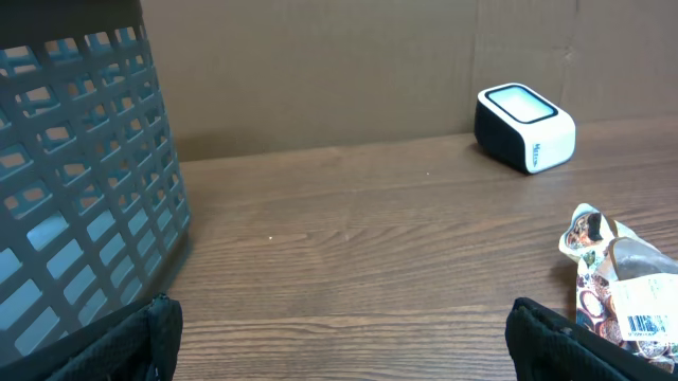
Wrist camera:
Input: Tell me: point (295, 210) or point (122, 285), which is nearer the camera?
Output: point (122, 285)
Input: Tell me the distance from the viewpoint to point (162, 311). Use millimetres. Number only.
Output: 92
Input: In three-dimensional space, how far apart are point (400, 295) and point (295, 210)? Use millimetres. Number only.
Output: 199
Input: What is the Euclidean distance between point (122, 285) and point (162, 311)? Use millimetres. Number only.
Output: 223
